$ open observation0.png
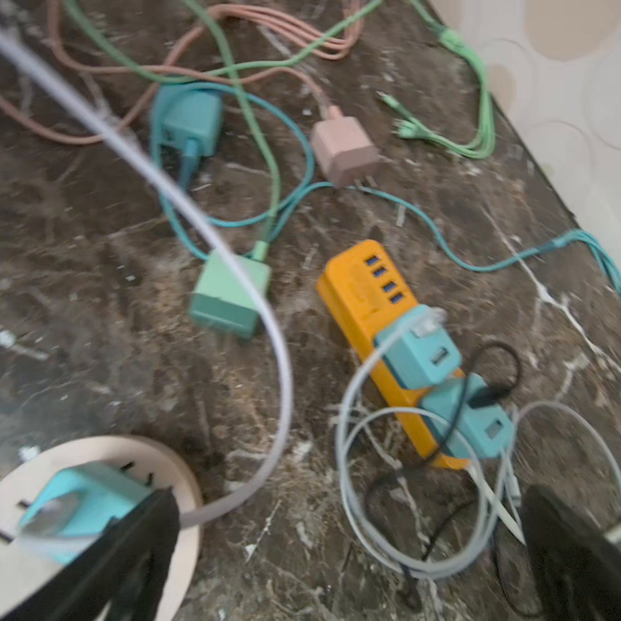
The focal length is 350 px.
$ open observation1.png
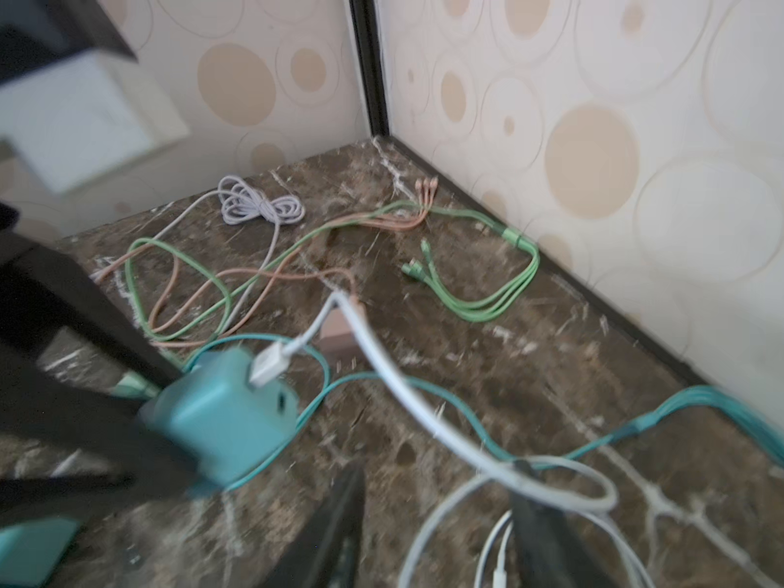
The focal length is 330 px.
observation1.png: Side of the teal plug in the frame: left.
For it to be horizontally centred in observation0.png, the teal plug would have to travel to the left.
